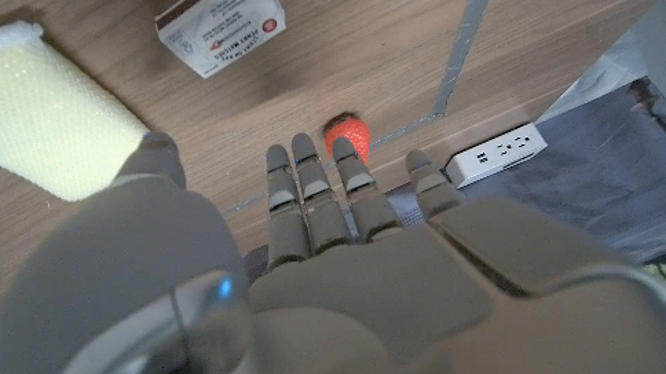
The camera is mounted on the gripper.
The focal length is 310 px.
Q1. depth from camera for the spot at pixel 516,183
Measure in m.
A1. About 0.609 metres.

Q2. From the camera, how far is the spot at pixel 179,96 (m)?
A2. Roughly 0.183 metres.

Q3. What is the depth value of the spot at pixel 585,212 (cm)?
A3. Looks like 57.0 centimetres.

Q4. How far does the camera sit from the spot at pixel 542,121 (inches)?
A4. I'd say 24.3 inches.

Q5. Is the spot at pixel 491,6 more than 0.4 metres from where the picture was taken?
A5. No

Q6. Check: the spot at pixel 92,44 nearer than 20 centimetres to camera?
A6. Yes

